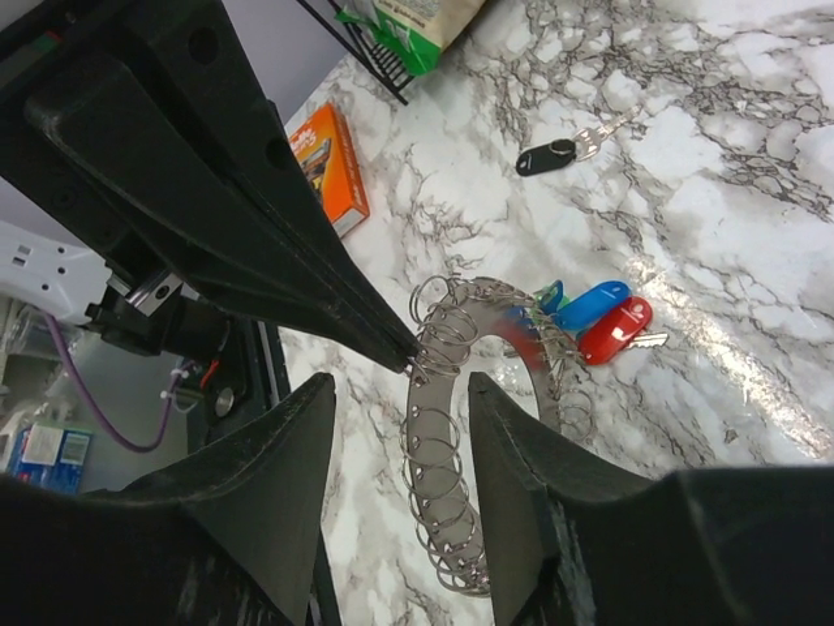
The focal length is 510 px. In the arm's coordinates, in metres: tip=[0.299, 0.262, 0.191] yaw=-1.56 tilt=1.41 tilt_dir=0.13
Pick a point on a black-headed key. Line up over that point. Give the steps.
Black-headed key: pixel (546, 159)
Where the gripper would land: (607, 477)
Offset right in the image ≈ -0.001 m
Offset up in the image ≈ 0.224 m
Image right, in the arm's axes = (cos(yaw), sin(yaw)) = (cos(-1.56), sin(-1.56)) = (0.011, -1.000)
Image up, in the arm's axes = (-sin(yaw), cos(yaw)) = (1.000, 0.011)
Move = offset right · image right + offset up · image up = -0.001 · (0.011, -1.000) + 0.224 · (1.000, 0.011) = (0.224, 0.003) m
Target = tip + move = (0.299, 0.262) + (0.224, 0.003) = (0.523, 0.265) m
Distance to move = √(0.224² + 0.003²) = 0.224 m
Lined up before moving (within 0.02 m)? 0.224 ≥ 0.02, so no
